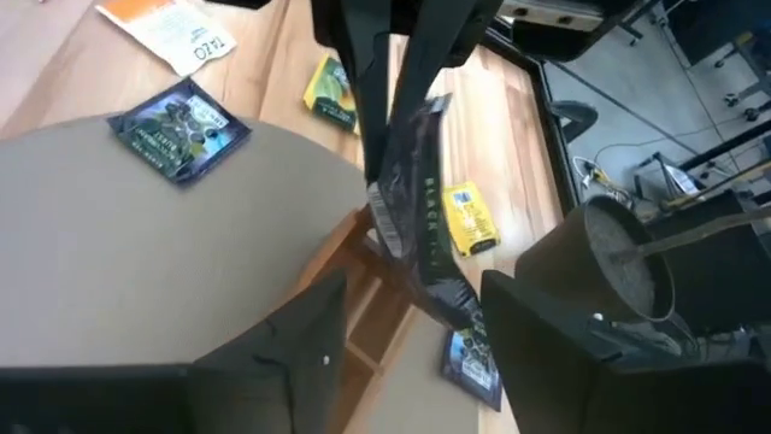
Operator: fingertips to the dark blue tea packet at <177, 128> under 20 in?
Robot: yes
